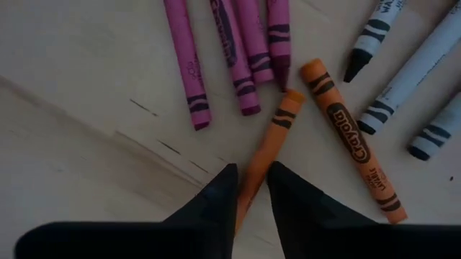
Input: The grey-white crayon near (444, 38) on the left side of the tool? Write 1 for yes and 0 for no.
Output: 0
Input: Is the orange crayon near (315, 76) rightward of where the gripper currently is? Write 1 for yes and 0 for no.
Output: 1
